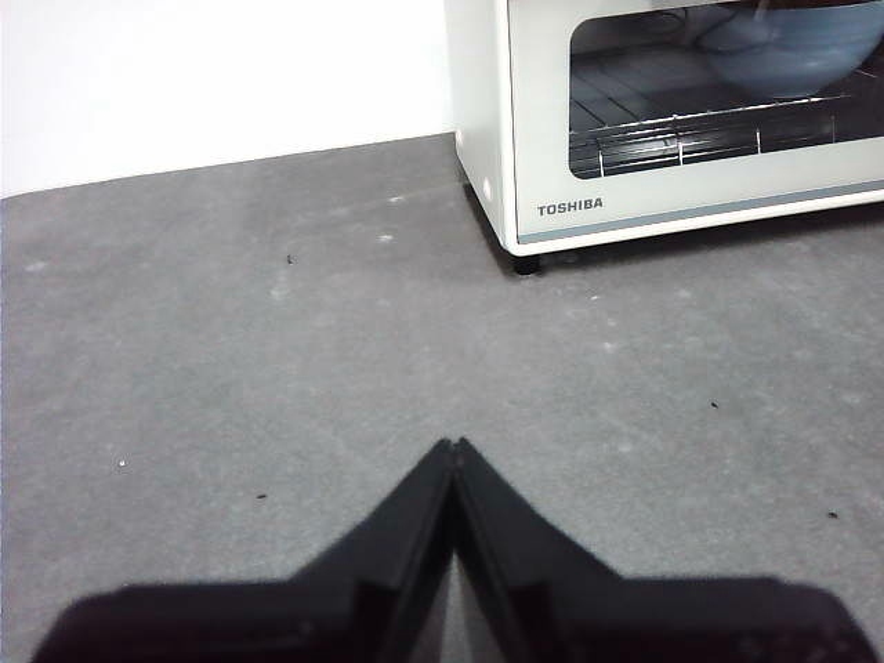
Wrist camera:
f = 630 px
Question: From the tips of the fingers, how far forward along the approach axis is the bowl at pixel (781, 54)?
Answer: 29.4 cm.

Question: What left-right shift would put the TCP in line with the bowl?
Answer: 19.0 cm to the right.

Question: Given the wrist camera frame, should the end effector be moved up or down to point directly at the bowl?
Answer: Up.

